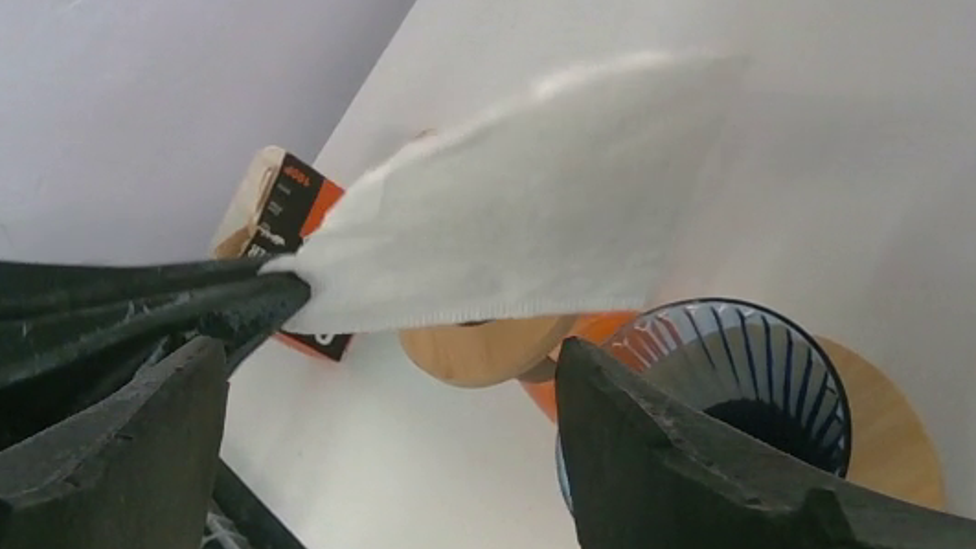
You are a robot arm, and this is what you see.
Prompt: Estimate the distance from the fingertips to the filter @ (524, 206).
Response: 61 mm.

